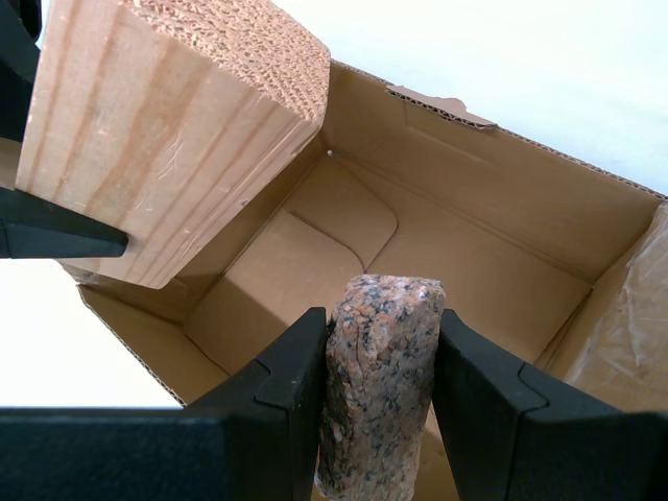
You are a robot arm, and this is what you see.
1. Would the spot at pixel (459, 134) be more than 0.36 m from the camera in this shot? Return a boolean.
false
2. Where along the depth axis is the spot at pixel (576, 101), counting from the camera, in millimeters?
The camera is 320 mm from the spot at pixel (576, 101).
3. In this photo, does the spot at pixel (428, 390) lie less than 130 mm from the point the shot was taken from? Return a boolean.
true
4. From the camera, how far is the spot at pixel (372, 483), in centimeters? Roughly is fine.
I'd say 9 cm.
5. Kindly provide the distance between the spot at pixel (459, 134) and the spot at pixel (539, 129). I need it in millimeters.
It comes to 130 mm.
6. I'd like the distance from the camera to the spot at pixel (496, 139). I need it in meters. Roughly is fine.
Looks like 0.21 m.
